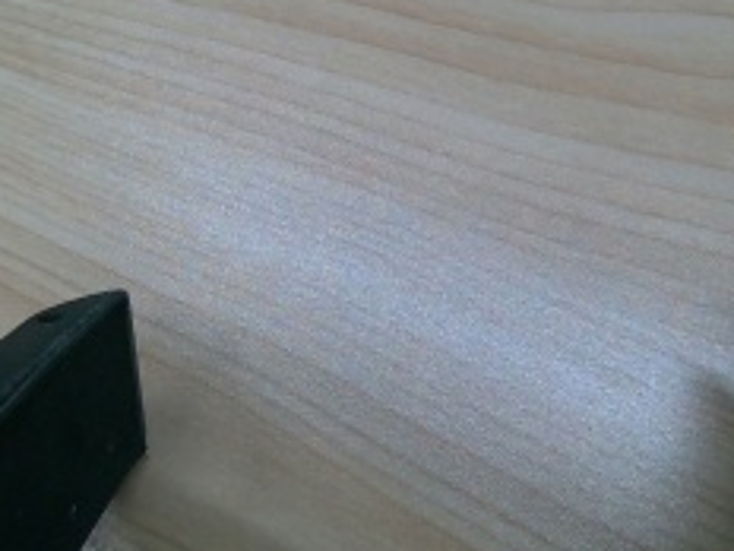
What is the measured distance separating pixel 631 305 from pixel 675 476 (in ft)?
0.09

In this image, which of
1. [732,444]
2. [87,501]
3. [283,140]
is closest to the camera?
[87,501]

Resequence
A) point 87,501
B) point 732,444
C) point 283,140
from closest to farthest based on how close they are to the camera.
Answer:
1. point 87,501
2. point 732,444
3. point 283,140

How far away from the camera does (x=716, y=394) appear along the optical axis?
0.10 metres

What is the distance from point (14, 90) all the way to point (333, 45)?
0.06 m

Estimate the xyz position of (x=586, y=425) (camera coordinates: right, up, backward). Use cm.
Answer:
(3.2, -2.2, -9.9)

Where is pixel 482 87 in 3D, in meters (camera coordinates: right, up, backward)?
(0.022, 0.035, -0.128)

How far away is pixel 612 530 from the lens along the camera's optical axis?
92 mm

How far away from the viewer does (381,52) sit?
133 millimetres

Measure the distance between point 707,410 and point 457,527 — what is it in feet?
0.13

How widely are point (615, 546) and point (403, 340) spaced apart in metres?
0.04

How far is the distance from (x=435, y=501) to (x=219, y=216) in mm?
58

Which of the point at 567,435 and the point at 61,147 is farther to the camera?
the point at 61,147

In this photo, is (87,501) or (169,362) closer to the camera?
(87,501)

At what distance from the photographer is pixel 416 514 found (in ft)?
0.31

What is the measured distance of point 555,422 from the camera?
9.9cm

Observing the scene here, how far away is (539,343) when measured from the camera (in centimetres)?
10.5

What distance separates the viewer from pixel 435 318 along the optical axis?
107 millimetres

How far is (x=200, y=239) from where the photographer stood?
115mm

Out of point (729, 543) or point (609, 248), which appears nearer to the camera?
point (729, 543)

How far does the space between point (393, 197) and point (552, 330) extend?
3.5 centimetres

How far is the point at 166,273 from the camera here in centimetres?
11.3

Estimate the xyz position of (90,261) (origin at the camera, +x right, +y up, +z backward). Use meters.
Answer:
(-0.045, 0.002, -0.114)
